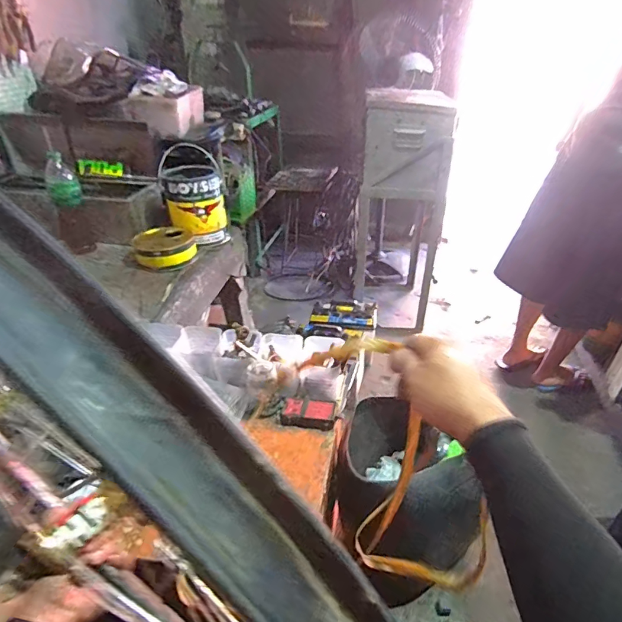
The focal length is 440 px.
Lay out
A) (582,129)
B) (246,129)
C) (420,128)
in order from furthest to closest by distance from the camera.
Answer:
(246,129) → (420,128) → (582,129)

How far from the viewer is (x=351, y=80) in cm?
218.4

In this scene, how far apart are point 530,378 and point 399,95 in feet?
3.77

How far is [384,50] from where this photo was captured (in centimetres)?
185.6

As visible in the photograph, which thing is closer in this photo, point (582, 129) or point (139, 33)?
point (582, 129)

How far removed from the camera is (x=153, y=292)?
1.22 m

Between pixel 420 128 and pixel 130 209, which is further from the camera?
pixel 420 128

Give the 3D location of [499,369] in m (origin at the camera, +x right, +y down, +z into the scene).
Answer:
(0.778, 0.243, 1.707)

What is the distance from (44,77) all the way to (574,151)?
177.1 centimetres

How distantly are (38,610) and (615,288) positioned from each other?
161.5 cm

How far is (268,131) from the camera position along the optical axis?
2243mm

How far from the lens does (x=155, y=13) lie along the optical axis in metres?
2.02

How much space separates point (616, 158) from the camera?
1161mm

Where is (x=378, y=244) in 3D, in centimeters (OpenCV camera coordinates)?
(38.6, -36.7, 246.4)

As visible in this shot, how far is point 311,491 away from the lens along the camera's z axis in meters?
0.72

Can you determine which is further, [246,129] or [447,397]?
[246,129]

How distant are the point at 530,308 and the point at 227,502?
65.69 inches

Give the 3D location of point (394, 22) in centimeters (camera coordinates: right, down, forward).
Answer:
(33.9, -113.6, 179.5)

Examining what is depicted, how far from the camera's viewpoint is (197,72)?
2404 millimetres

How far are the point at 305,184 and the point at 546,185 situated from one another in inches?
43.60

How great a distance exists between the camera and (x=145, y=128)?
1472mm

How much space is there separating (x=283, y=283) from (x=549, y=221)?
136.2cm

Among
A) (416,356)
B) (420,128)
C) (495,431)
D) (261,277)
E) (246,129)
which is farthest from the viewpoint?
(261,277)
